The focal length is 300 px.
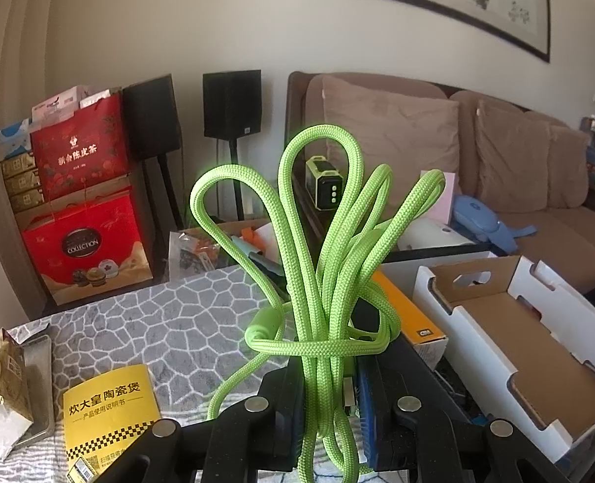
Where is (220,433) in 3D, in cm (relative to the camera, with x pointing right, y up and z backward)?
(-2.0, -4.6, -6.2)

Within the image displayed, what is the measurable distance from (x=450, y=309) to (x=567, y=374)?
6.94 inches

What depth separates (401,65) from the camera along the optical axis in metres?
1.088

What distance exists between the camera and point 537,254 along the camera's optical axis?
2.619ft

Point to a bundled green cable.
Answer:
[321,296]

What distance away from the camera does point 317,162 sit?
0.712 meters

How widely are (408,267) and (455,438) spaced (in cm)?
32.2

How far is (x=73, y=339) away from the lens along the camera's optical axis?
1.030 feet

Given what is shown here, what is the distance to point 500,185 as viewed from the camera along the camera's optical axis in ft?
3.461

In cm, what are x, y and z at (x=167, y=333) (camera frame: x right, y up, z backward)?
(-15.9, -10.6, -33.2)

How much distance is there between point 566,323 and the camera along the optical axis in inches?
9.86

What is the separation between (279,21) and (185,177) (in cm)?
68.1

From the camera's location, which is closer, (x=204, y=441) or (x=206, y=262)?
(x=204, y=441)

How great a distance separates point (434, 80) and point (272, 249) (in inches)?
42.09

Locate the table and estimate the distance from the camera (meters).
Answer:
[176,316], 0.359 meters

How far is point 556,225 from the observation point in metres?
1.007

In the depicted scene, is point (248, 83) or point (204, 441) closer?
point (204, 441)

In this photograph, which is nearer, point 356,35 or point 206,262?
point 206,262

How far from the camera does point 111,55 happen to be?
790 millimetres
